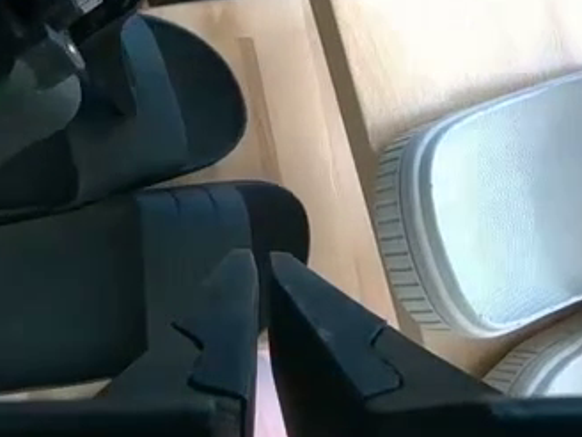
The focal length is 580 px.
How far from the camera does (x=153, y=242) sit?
0.966 ft

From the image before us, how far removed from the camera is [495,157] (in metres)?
0.220

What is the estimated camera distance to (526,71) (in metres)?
0.283

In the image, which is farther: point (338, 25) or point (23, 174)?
point (23, 174)

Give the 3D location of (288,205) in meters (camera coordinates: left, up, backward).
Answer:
(0.003, 0.008, -0.347)

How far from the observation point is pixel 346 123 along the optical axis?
23.0 cm

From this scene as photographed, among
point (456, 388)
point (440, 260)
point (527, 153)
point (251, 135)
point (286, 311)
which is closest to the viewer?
point (456, 388)

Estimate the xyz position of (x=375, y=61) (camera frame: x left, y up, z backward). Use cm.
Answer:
(-3.2, 6.1, -22.8)

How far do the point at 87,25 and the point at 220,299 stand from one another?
13.5cm

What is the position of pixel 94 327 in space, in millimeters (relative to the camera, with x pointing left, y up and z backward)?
(97, -54, -279)

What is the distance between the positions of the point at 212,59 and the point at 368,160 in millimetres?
139

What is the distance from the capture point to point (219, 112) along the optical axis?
31.9cm

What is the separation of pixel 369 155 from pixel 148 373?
17.4cm

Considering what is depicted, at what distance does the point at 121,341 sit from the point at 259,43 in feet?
0.675

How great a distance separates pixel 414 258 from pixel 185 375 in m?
0.143

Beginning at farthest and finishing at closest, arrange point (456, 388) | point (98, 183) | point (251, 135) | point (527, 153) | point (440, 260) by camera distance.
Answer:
point (251, 135) > point (98, 183) > point (527, 153) > point (440, 260) > point (456, 388)

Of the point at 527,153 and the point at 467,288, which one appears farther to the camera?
the point at 527,153

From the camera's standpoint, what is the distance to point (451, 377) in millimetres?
65

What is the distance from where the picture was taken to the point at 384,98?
0.229m

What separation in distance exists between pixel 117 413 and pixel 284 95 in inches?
14.10

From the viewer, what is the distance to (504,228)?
21.8cm

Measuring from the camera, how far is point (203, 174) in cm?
34.5

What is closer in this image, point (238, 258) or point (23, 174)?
point (238, 258)
